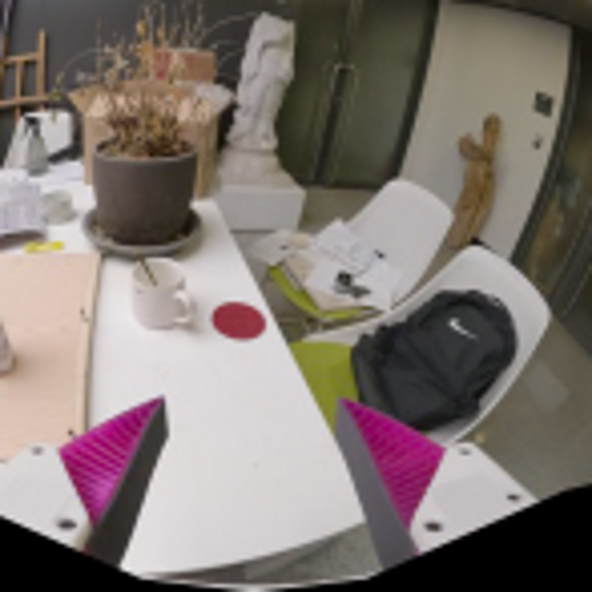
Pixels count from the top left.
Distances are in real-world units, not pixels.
The direct distance between the point at (x=70, y=126) and the point at (x=267, y=227) works out to 1.54 m.
The point at (x=267, y=227) has a depth from the camera of 2.55 m.
The distance from the camera to the point at (x=279, y=138) is 3.10 m.
From the camera's viewpoint, the farther of the point at (x=6, y=271) and the point at (x=70, y=126) is the point at (x=70, y=126).
Relative to the camera, the point at (x=223, y=211) sits at a depth of 2.31 m.
The point at (x=159, y=360) appears at a camera distance of 0.48 m.
The camera sees the point at (x=469, y=106) at a depth of 2.97 m.
